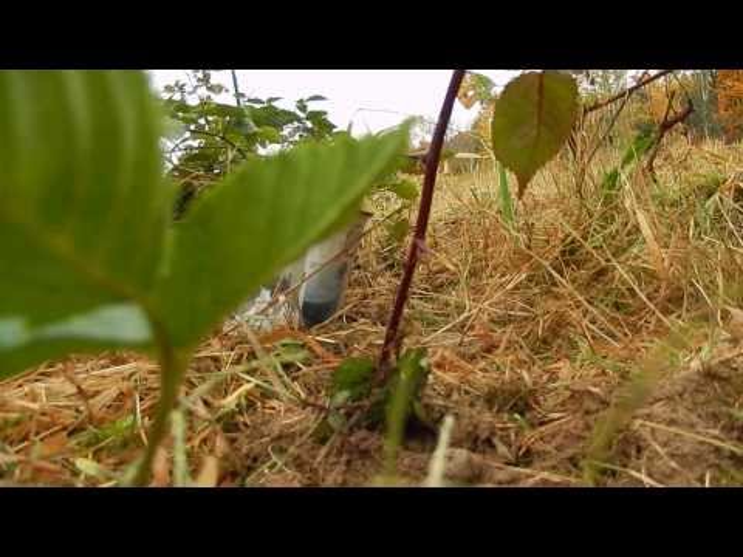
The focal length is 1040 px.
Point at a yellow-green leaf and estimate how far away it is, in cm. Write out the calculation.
Location: (533, 121)
Edges: (519, 195), (556, 71)
Span in the image = √((556 − 519)² + (195 − 71)²) = 129 px
Real span ≈ 6.0 cm
Distance from the camera = focal length × real span ÷ span in the image = 1040 × 6.0 ÷ 129 = 48.4 cm
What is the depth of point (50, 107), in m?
0.264
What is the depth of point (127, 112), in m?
0.268
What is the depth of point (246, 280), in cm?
29.5
